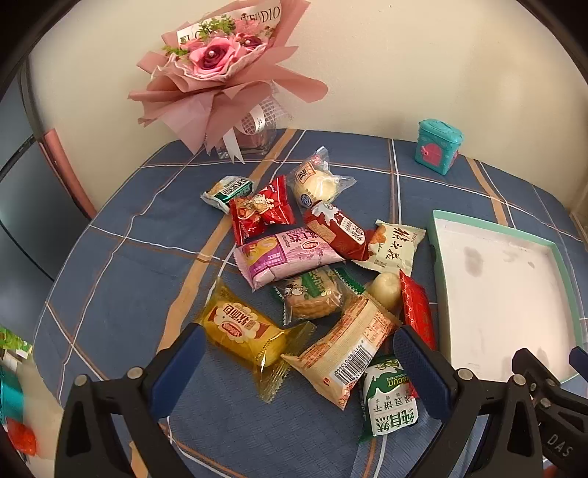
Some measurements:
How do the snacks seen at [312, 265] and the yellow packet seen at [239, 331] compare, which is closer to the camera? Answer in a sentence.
It looks like the yellow packet is nearer.
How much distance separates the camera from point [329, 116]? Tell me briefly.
Looks like 43.5 cm.
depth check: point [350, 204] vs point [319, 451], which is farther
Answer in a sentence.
Point [350, 204] lies farther out.
